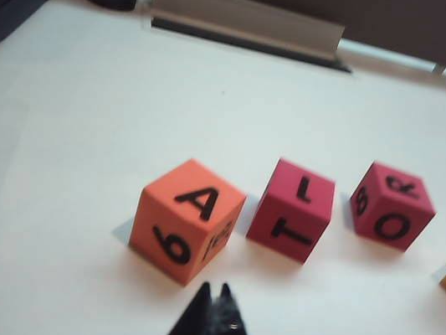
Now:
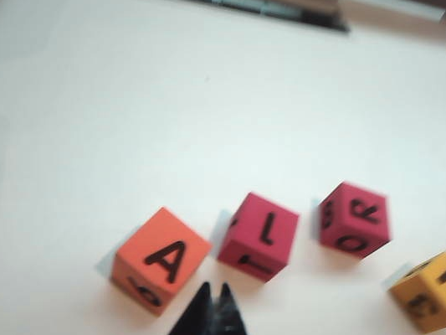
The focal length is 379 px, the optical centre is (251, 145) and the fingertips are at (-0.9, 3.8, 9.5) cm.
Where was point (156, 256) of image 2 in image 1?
[188, 196]
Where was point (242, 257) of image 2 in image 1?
[276, 223]
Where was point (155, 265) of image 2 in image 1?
[187, 203]
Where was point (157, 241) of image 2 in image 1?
[188, 184]
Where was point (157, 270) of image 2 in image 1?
[190, 208]
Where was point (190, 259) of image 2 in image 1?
[224, 203]
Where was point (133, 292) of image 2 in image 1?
[156, 252]
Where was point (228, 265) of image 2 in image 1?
[257, 242]
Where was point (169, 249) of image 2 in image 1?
[201, 192]
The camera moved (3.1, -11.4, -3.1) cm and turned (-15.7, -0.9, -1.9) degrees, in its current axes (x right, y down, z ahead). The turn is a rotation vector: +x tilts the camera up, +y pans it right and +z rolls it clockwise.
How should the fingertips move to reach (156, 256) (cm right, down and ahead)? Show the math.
Same point in image 1: (188, 196)
Lens distortion: small
With the camera's turn undone = (188, 196) rotated by (15.7, 0.9, 1.9) degrees = (194, 89)
Disparity in y = 89 - 256 = -167 px
Pixels from centre = 89 - 145 = -56 px
Depth = (focal length * move down - pixels from centre * move ahead) / disparity = (379 * (-11.4) - (-56) * (-3.1)) / (-167) = (-4320.6 - 173.6) / (-167) = -4494.2 / (-167) = 26.9 cm
Right of the camera = (x - centre x) * depth / focal length = (156 - 251) * 26.9 / 379 = -6.7 cm
Down from the camera = (y - centre y) * depth / focal length = (256 - 145) * 26.9 / 379 = 7.9 cm
Offset = (right, down, depth) - fingertips = (-6.7, 7.9, 26.9) - (-0.9, 3.8, 9.5) = (-5.8, 4.1, 17.4) cm
Would closing now pinch that exact spot? no
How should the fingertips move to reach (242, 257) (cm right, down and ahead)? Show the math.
Same point in image 1: (276, 223)
Lens distortion: small
With the camera's turn undone = (276, 223) rotated by (15.7, 0.9, 1.9) degrees = (281, 119)
Disparity in y = 119 - 257 = -138 px
Pixels from centre = 119 - 145 = -26 px
Depth = (focal length * move down - pixels from centre * move ahead) / disparity = (379 * (-11.4) - (-26) * (-3.1)) / (-138) = (-4320.6 - 80.6) / (-138) = -4401.2 / (-138) = 31.9 cm
Right of the camera = (x - centre x) * depth / focal length = (242 - 251) * 31.9 / 379 = -0.8 cm
Down from the camera = (y - centre y) * depth / focal length = (257 - 145) * 31.9 / 379 = 9.4 cm
Offset = (right, down, depth) - fingertips = (-0.8, 9.4, 31.9) - (-0.9, 3.8, 9.5) = (0.1, 5.6, 22.4) cm
Would closing now pinch that exact spot? no
